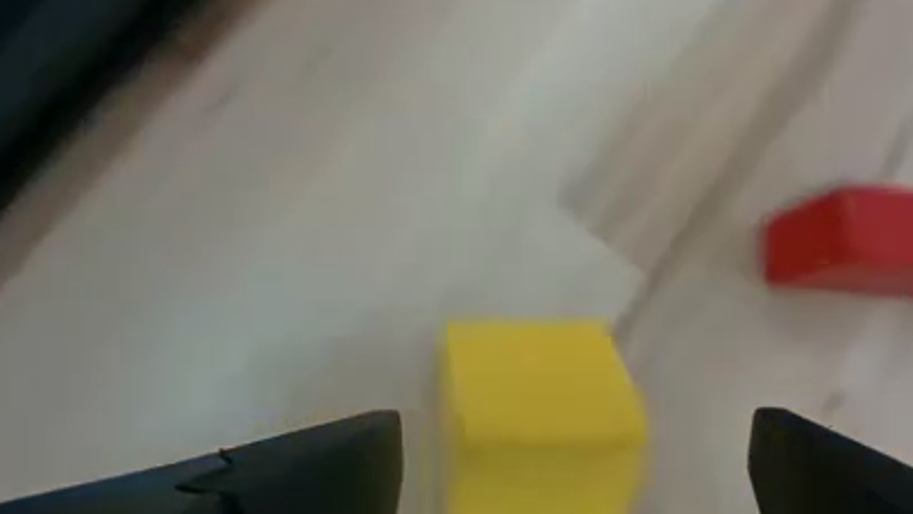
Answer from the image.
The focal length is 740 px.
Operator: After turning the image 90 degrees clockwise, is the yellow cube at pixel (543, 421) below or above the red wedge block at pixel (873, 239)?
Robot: above
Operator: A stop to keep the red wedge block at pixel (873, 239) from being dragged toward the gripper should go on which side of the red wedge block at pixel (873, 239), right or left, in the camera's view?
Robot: left
